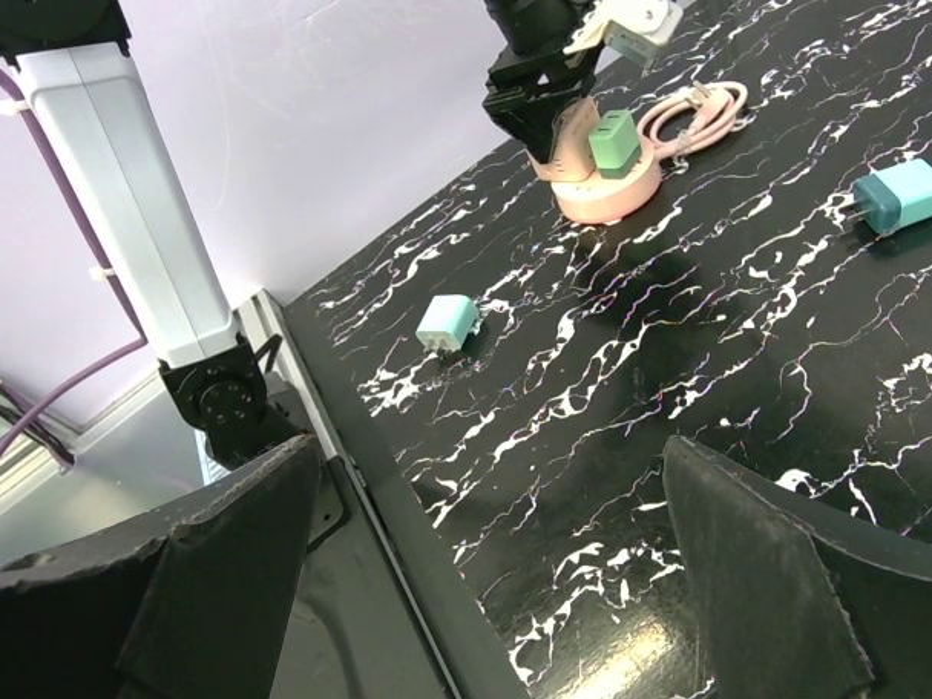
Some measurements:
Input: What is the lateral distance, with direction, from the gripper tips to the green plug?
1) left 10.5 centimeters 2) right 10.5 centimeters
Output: 2
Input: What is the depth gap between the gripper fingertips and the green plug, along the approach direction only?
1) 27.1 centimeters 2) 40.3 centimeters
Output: 2
